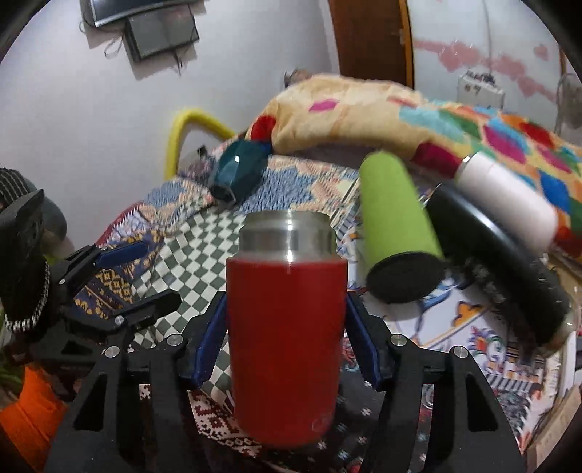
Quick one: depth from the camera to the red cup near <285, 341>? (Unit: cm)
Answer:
Approx. 8.6 cm
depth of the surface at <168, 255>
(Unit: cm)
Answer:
Approx. 24.6 cm
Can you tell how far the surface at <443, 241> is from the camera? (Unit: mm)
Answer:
Approx. 179 mm
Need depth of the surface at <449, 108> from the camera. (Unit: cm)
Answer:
Approx. 47.8 cm
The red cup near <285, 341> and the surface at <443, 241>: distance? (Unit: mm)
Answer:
Approx. 185 mm
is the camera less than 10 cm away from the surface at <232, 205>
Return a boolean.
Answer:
False
